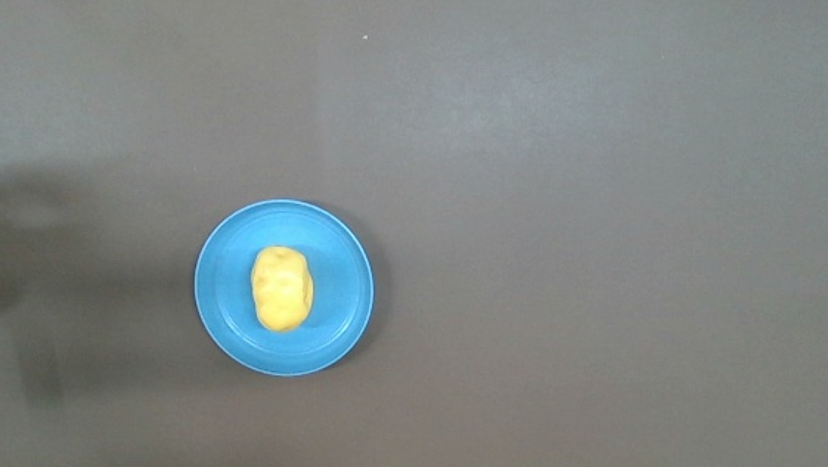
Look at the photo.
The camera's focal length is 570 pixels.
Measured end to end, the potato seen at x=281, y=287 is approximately 9 cm.
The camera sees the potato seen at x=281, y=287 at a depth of 59 cm.
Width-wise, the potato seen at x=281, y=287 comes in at 6 cm.
